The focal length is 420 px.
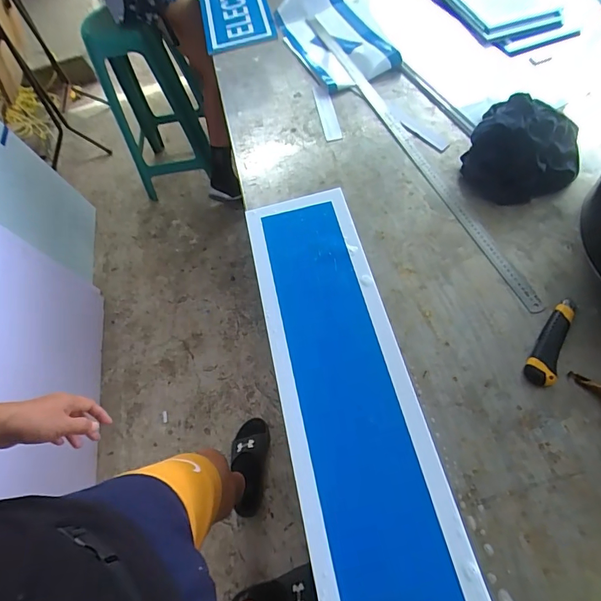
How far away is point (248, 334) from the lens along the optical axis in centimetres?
153.7

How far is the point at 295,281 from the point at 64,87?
2060 millimetres

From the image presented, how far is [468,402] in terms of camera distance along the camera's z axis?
0.615m

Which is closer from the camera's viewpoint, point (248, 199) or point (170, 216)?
point (248, 199)

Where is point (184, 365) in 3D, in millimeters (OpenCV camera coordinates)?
(-414, 234, 1503)

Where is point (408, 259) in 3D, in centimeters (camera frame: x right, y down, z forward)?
(19.5, -7.3, 75.3)

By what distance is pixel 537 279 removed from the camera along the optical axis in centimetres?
69.6

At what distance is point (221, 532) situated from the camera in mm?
1233

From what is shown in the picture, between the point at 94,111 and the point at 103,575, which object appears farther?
the point at 94,111

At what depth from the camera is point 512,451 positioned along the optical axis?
575 mm

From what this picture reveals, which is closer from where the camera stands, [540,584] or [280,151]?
[540,584]

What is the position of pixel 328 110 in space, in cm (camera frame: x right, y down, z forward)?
(6.5, -44.5, 98.2)

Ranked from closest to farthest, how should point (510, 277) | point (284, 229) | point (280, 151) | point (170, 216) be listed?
point (510, 277), point (284, 229), point (280, 151), point (170, 216)

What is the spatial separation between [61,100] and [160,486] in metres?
2.204

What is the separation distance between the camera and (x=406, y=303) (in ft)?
2.332

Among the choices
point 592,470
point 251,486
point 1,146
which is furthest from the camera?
point 1,146

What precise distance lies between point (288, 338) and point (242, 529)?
2.680ft

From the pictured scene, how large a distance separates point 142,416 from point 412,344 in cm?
109.3

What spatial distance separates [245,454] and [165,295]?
2.353 ft

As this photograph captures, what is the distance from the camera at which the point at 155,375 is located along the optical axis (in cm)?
149.2

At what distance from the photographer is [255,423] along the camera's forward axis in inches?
53.36

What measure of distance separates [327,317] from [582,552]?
1.479ft

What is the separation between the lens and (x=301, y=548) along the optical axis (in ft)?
3.884
